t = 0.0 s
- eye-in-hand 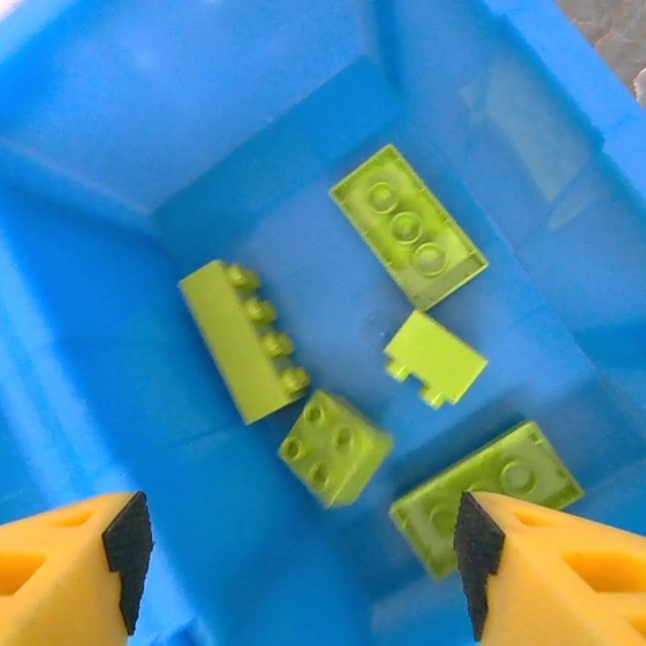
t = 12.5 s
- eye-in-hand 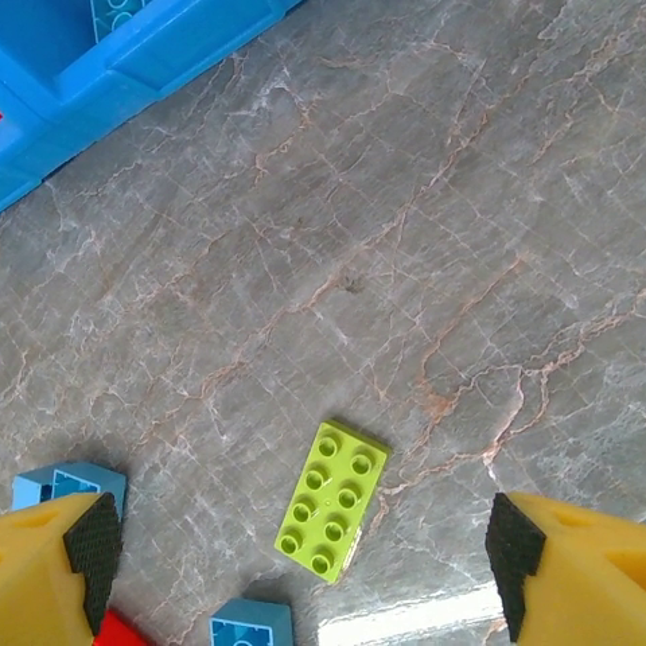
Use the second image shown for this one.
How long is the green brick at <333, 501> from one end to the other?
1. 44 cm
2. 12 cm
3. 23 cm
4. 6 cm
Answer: 4
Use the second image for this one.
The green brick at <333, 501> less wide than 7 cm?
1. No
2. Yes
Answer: 2
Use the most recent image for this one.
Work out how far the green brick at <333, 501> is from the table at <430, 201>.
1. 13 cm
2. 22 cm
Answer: 1
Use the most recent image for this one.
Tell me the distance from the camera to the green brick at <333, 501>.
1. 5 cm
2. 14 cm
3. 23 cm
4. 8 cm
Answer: 3
